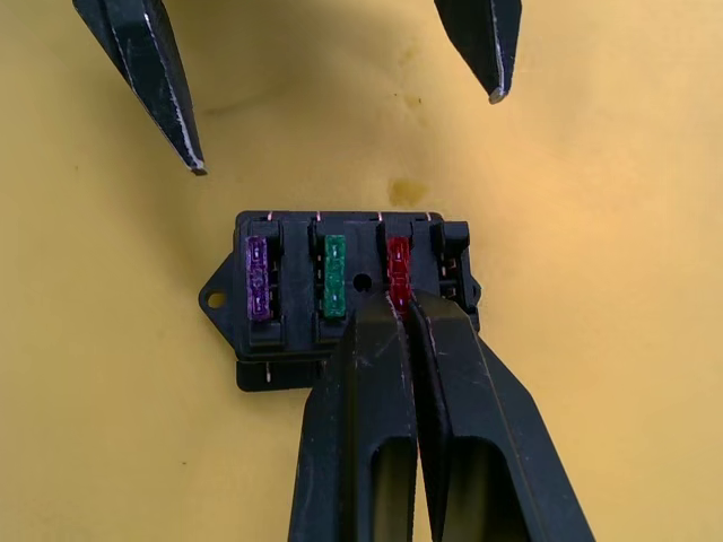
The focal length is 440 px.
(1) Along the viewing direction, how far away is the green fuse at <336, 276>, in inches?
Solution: 4.7 inches
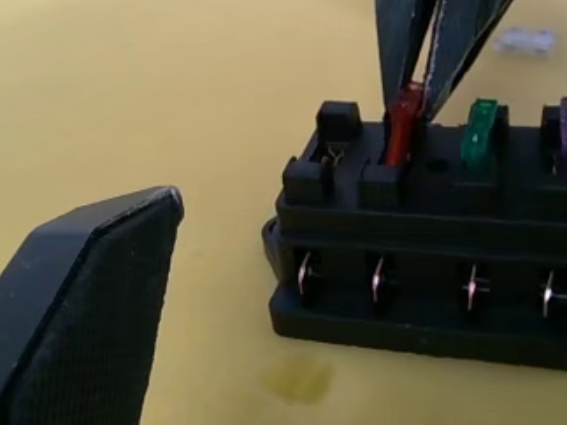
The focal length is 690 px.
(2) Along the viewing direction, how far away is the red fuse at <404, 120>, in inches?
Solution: 5.5 inches
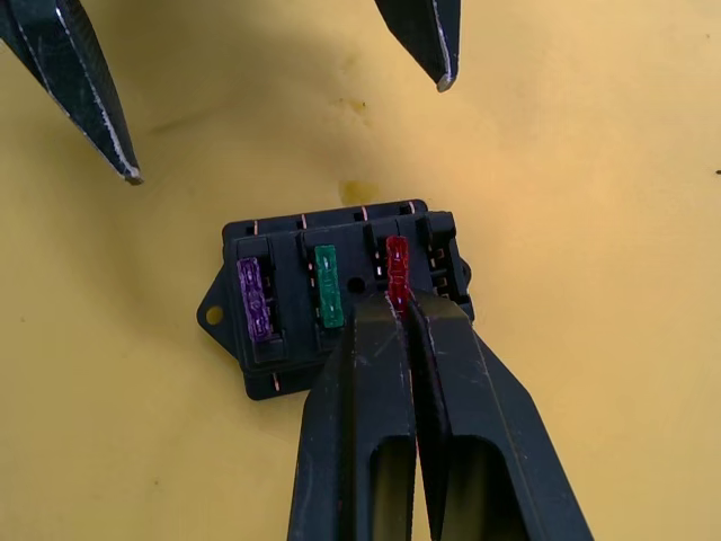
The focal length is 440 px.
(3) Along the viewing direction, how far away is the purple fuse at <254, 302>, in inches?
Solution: 4.8 inches
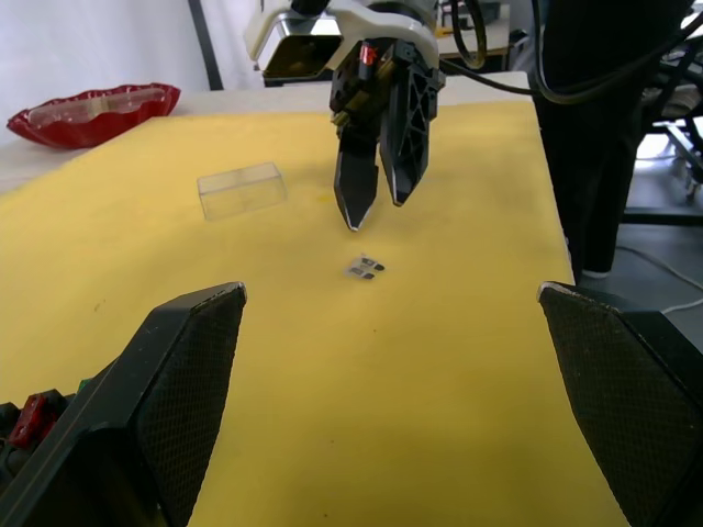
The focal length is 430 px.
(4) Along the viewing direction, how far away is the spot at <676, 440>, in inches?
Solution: 2.4 inches
